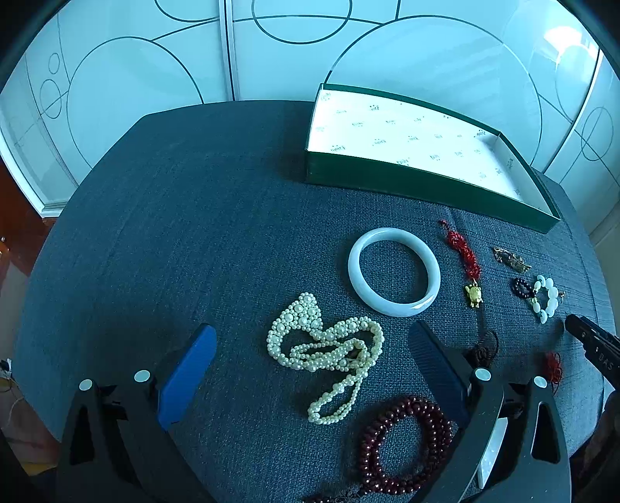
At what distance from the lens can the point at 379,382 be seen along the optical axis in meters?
0.123

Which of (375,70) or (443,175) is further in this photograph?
(375,70)

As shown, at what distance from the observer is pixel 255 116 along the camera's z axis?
0.926 feet

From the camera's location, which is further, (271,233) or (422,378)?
(271,233)

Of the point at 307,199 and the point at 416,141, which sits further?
the point at 416,141

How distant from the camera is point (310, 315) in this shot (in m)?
0.141

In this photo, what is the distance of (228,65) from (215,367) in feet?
1.449

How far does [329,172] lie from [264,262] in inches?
3.70

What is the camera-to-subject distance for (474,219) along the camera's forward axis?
19.9 cm

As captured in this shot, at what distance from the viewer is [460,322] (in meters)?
0.143

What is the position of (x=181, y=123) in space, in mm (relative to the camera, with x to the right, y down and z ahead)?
(-201, -209, 281)

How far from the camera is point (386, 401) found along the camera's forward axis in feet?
0.383

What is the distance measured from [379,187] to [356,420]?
18.1cm

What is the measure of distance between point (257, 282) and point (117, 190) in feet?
0.736

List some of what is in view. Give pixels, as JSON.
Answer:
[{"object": "pearl strand", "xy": [325, 348]}, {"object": "dark red bead bracelet", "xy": [403, 444]}]

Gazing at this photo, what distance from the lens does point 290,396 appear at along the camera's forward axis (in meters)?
0.118

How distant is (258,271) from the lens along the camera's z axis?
0.158 meters

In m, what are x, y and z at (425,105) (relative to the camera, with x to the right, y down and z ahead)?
(0.180, -0.244, 0.285)
